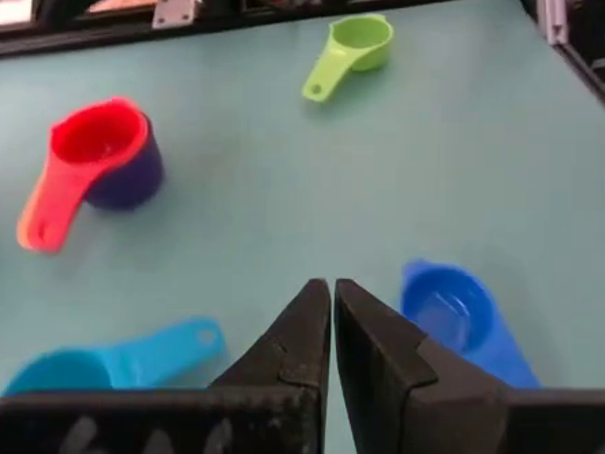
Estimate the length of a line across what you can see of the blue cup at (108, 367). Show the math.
True size ≈ 13.0 cm
Edge pixels: (4, 392), (223, 341)
Size in the image = √((223 − 4)² + (392 − 341)²) = 225 px
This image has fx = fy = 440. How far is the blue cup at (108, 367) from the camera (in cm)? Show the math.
Depth = focal length × true size ÷ size in the image = 440 × 13.0 ÷ 225 = 25.4 cm
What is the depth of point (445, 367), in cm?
6.3
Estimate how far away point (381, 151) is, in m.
0.402
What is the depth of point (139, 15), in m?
0.572
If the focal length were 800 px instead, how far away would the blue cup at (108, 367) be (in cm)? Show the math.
Depth = focal length × true size ÷ size in the image = 800 × 13.0 ÷ 225 = 46.2 cm
